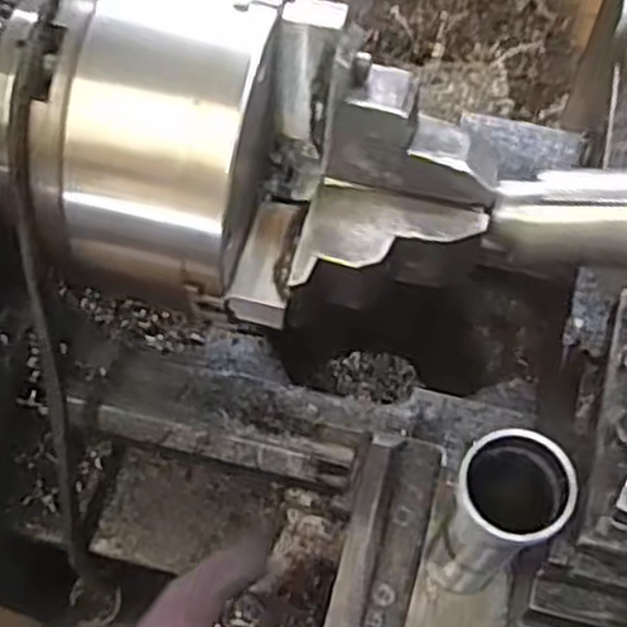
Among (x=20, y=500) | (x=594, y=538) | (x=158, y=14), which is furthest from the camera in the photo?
(x=20, y=500)

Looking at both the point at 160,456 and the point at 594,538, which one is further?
the point at 160,456

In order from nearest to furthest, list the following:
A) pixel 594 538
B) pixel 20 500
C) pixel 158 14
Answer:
pixel 594 538 < pixel 158 14 < pixel 20 500

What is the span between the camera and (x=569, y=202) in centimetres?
54.0

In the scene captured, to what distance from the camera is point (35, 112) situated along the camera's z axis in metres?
0.503

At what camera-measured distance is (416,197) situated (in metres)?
0.537

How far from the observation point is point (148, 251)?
1.713 ft

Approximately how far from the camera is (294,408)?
67.1 centimetres

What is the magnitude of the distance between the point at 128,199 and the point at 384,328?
0.508 metres

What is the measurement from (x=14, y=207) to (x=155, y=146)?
104 mm

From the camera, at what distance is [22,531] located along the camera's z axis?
2.314ft

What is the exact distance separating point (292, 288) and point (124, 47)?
159 millimetres

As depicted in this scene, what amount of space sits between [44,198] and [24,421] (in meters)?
0.250

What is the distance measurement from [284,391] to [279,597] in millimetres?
169

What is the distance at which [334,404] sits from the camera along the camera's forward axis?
2.220 feet

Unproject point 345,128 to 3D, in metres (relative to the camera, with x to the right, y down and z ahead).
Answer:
(0.019, -0.106, 0.527)

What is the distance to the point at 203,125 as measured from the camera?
1.615 ft

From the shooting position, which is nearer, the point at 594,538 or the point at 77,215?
the point at 594,538

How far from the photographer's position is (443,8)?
1935 millimetres

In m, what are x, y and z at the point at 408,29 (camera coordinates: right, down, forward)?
(0.195, -0.572, 1.875)

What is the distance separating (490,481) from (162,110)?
10.94 inches

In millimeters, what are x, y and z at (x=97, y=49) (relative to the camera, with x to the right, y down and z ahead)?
(-118, -141, 499)
